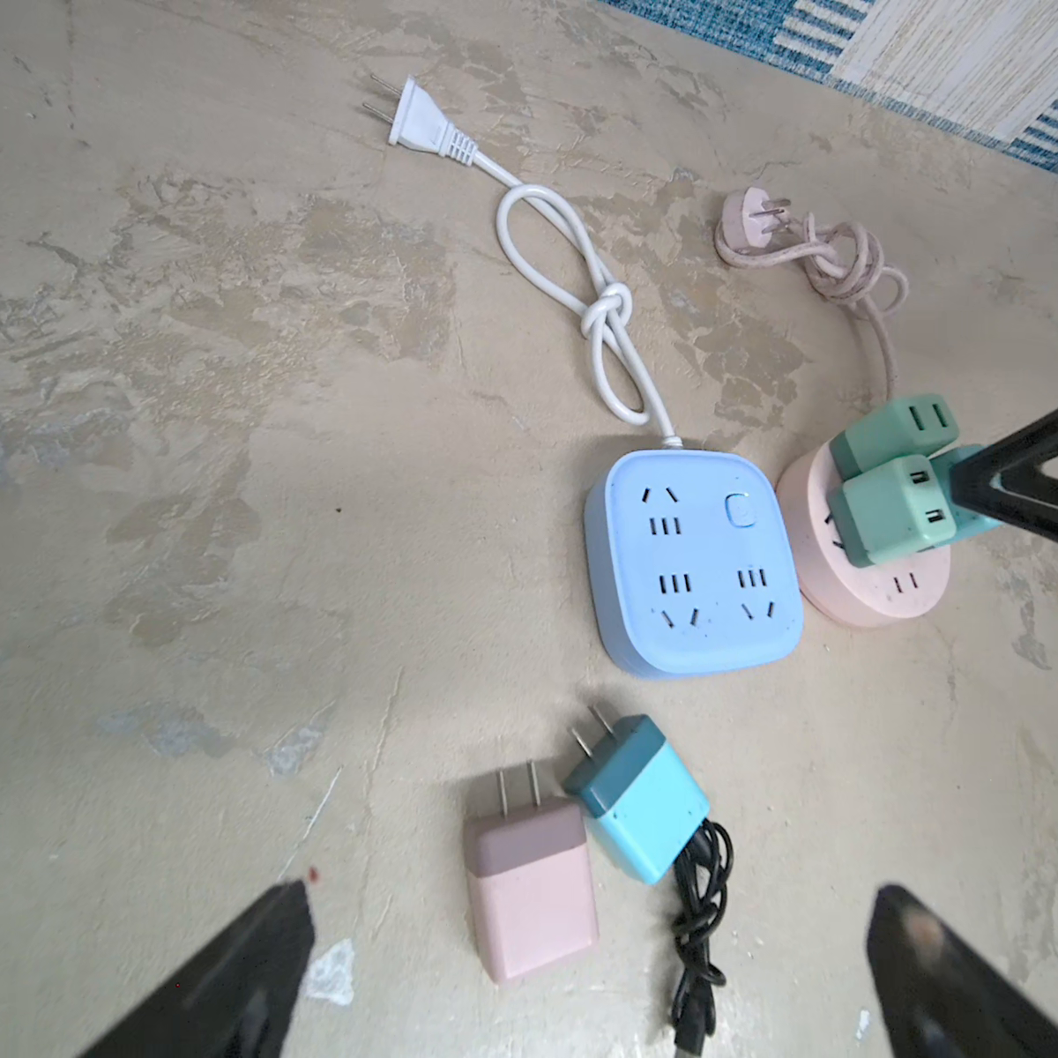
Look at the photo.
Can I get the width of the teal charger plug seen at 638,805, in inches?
about 1.6in

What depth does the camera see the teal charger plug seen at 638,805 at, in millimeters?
about 228mm

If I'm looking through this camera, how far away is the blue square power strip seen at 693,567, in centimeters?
about 26.7cm

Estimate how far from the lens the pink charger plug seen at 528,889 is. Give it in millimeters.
about 205mm

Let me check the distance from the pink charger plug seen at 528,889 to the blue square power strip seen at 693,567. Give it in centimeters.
about 13.5cm

